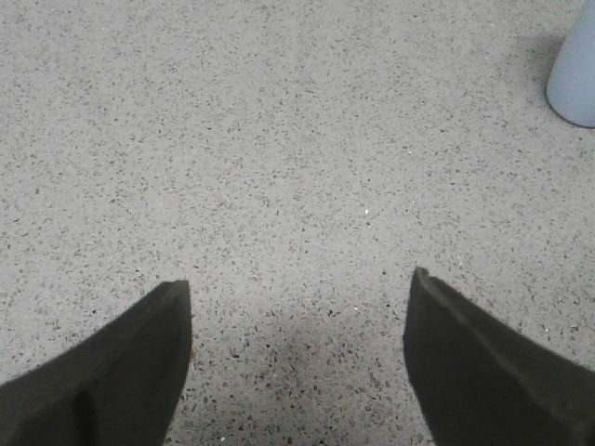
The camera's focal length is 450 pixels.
How far from the camera would you say the spot at (222, 315) is?
=> 26 cm
Is the spot at (493, 304) farther from the camera than the spot at (464, 421)? True or false?
=> true
How far do you reckon the spot at (222, 315) is from the spot at (256, 432)?
=> 6 cm
Give the depth of the spot at (223, 190) relative to the camera.
=> 29 cm
Please compare the spot at (75, 431) and the spot at (256, 432) and say which is nearer to the camera.
=> the spot at (75, 431)
